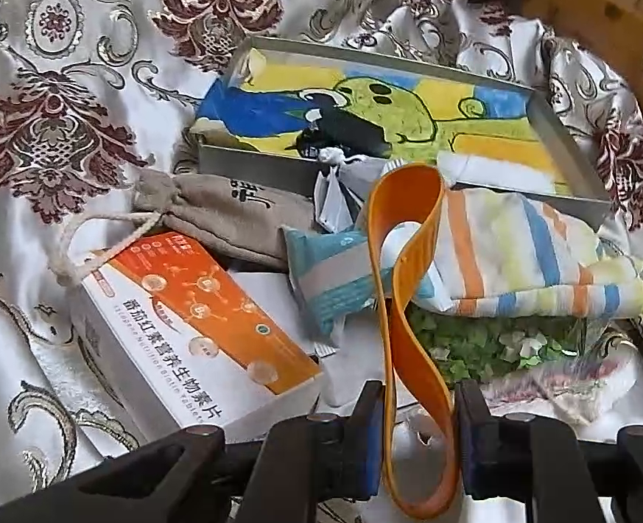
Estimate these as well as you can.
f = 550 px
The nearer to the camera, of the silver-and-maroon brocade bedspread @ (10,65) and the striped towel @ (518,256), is the striped towel.
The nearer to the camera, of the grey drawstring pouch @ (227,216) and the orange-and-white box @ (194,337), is the orange-and-white box.
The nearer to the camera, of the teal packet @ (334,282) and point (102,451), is point (102,451).
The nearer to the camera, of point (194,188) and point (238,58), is point (194,188).
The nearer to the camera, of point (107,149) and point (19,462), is point (19,462).
